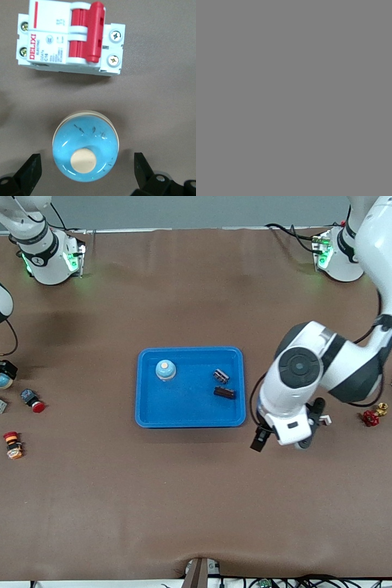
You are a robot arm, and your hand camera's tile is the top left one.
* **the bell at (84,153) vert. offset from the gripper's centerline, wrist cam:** Up: 1 inch.
